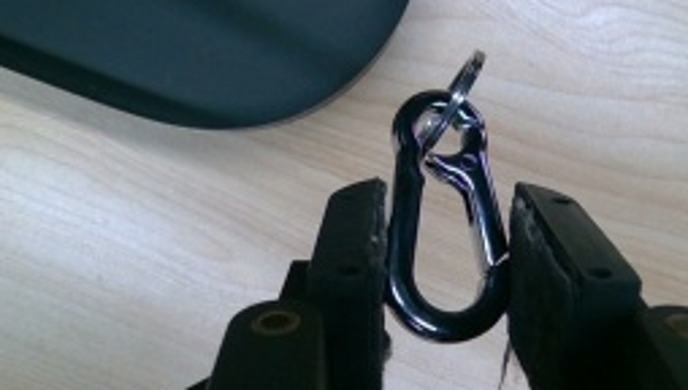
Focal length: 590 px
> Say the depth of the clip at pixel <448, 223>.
248 mm
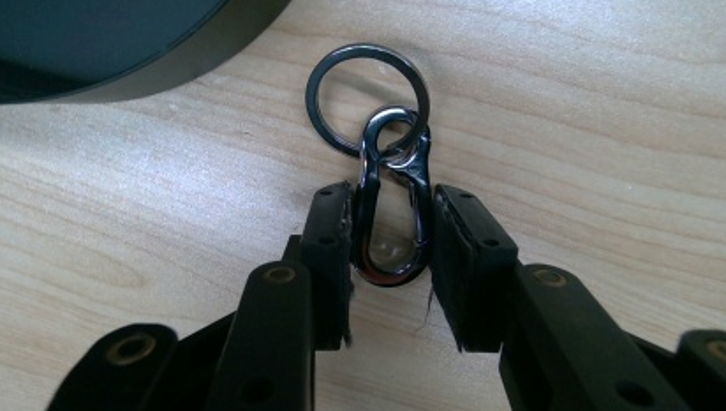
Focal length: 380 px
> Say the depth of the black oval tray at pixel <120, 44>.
94 mm
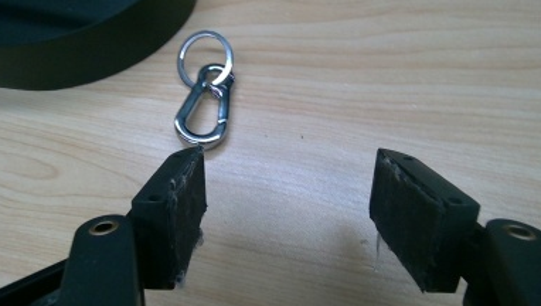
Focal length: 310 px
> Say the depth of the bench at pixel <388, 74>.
158 mm
